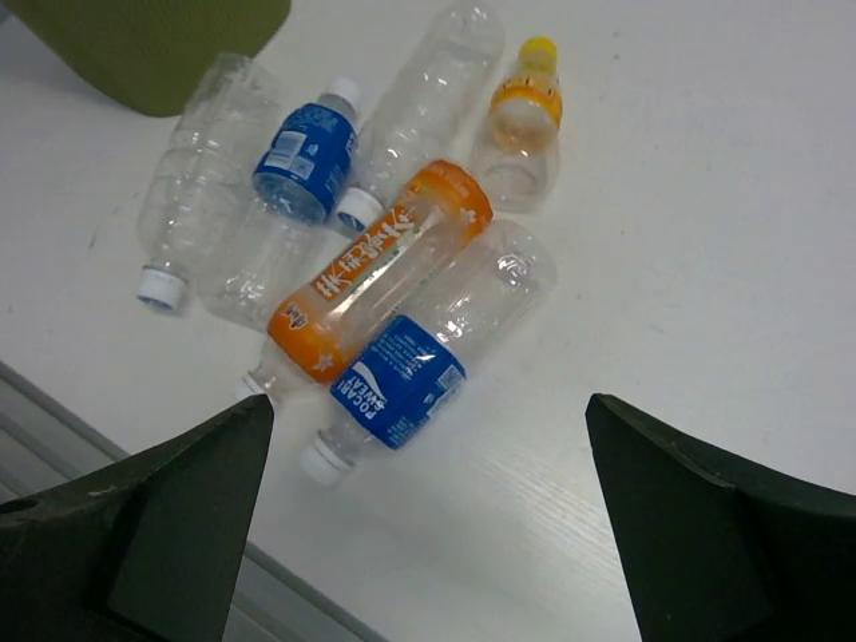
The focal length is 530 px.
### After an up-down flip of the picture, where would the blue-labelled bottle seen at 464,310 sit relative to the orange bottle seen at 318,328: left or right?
right

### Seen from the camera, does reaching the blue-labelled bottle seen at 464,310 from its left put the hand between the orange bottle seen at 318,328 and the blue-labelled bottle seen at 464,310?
yes

